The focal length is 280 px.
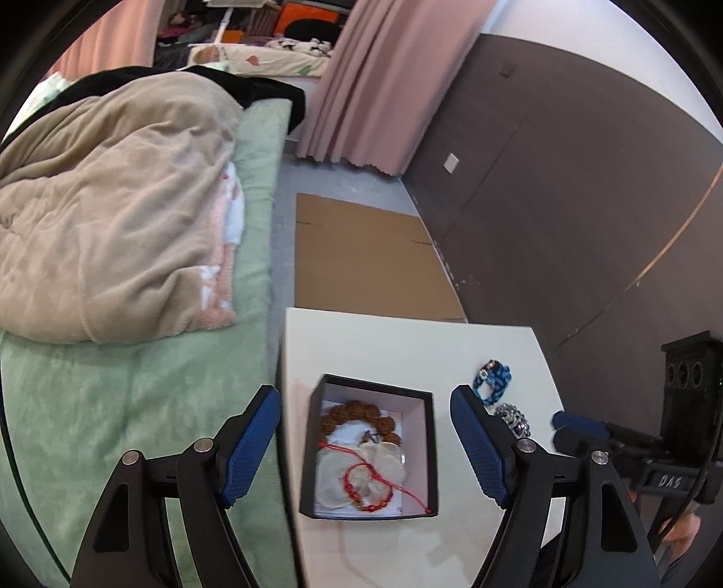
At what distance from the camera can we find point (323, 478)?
7.53 inches

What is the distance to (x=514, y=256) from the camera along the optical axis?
0.893 metres

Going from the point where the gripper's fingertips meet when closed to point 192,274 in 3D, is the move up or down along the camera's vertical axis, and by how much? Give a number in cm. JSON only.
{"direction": "up", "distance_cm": 7.6}

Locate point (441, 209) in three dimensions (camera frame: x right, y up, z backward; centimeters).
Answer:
(39.7, 53.8, -131.2)

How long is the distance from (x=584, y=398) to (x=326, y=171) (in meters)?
1.626

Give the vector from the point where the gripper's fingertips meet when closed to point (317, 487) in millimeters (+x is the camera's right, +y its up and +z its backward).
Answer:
(-36, -100, -55)

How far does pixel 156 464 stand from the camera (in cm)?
6.0

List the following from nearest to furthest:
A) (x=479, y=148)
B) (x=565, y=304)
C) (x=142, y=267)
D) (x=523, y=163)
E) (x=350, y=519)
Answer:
1. (x=350, y=519)
2. (x=142, y=267)
3. (x=565, y=304)
4. (x=523, y=163)
5. (x=479, y=148)

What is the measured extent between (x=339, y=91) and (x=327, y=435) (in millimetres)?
1493

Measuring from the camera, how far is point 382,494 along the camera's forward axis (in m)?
0.214

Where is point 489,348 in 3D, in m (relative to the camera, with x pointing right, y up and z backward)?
(0.195, -0.053, -0.398)

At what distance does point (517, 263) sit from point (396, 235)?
23.85 inches

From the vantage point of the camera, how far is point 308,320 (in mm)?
315

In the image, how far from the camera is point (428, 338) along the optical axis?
36.7 centimetres

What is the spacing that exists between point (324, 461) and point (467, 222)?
3.871 ft

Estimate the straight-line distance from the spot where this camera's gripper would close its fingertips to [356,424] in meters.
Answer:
0.148

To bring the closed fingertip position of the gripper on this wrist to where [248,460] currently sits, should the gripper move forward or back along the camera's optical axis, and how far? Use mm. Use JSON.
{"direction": "back", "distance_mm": 55}

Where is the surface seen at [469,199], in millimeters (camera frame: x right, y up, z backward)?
(479, 520, -1119)

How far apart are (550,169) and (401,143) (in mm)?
951

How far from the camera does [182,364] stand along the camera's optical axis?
9.13 inches

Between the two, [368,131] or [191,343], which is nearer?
[191,343]

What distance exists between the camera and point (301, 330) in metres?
0.305

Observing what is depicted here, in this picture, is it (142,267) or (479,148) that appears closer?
(142,267)

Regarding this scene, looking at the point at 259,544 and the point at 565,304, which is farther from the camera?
the point at 565,304

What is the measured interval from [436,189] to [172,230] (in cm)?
138.3

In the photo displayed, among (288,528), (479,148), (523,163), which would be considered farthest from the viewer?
(479,148)

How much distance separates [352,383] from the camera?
0.229 m
